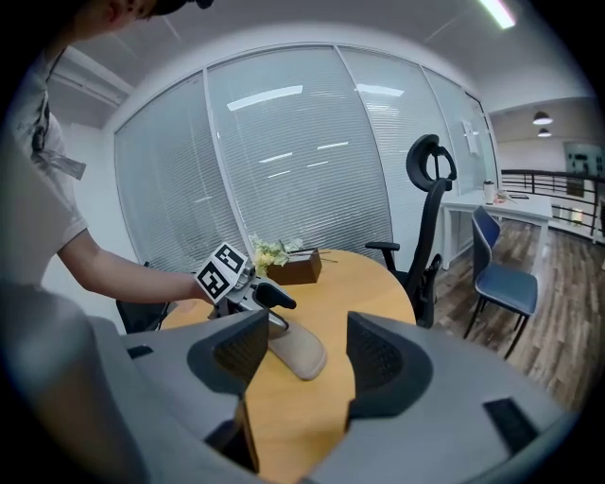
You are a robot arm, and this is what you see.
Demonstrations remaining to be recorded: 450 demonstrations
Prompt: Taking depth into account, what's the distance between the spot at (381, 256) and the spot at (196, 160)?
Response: 157.6 cm

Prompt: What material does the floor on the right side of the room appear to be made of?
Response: Wood or wood-look planks

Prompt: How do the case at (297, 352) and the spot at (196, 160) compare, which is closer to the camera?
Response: The case at (297, 352)

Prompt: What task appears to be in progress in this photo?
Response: A gripper device appears to be being used to handle a beige, elongated object on a table.

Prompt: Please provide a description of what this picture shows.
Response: A wide-angle view of an office shows a person's arm beside a marker-covered gripper device over a light-coloured round table, with a brown box, flowers, chairs and glass partitions with blinds around it.

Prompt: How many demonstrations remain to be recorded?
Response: 450 demonstrations

